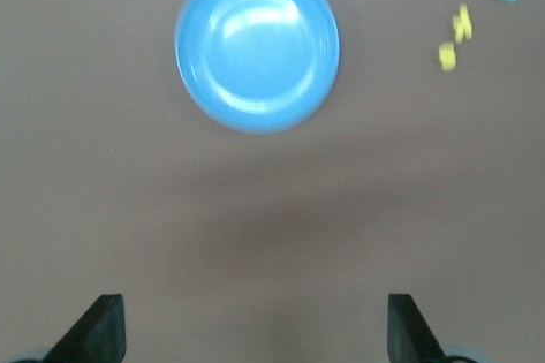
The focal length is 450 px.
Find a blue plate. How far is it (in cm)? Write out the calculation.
Position in the image: (257, 45)
Edge pixels: (174, 46), (339, 46)
Apparent span = 339 − 174 = 165 px
Physical span ≈ 19.9 cm
Depth = focal length × physical span / apparent span = 450 × 19.9 / 165 = 54.3 cm
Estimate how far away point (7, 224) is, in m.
0.60
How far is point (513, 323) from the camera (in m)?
0.63
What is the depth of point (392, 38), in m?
0.56
